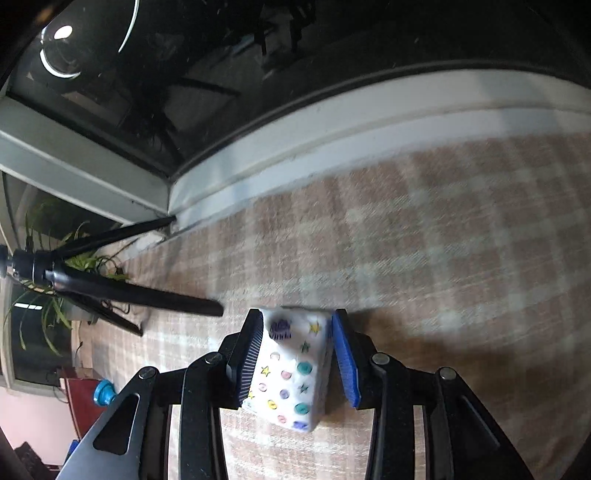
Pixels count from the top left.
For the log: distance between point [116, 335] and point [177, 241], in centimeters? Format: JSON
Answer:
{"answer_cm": 24.6}
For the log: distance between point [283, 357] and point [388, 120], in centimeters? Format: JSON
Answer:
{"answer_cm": 18.7}
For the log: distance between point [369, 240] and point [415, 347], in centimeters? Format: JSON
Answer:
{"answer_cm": 7.3}
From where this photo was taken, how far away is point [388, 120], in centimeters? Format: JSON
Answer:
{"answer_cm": 14.8}
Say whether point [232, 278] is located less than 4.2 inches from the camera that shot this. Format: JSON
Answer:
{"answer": false}
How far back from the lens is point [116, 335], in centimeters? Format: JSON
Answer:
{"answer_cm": 29.8}
